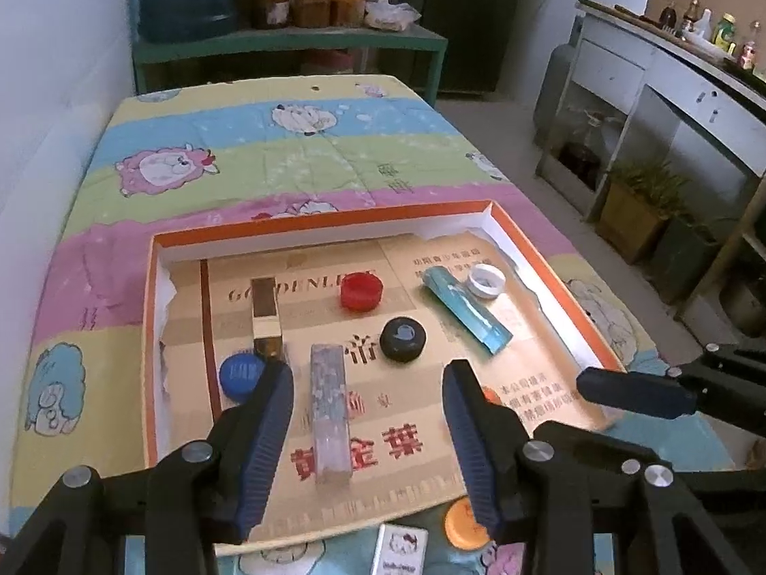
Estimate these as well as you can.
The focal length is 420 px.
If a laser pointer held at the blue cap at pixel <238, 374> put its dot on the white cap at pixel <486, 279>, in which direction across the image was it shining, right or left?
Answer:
Right
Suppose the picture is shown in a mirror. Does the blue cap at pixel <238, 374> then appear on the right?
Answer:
Yes
